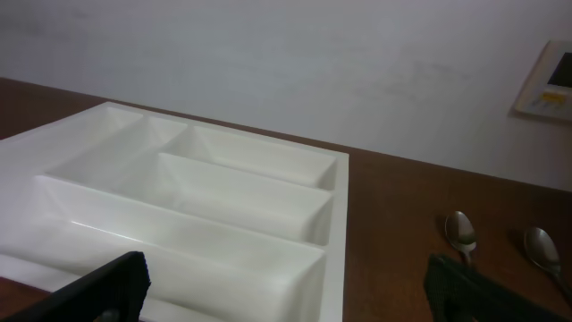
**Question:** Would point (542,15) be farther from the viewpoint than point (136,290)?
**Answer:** yes

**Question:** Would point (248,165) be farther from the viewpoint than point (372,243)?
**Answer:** yes

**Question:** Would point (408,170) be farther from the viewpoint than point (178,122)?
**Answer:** yes

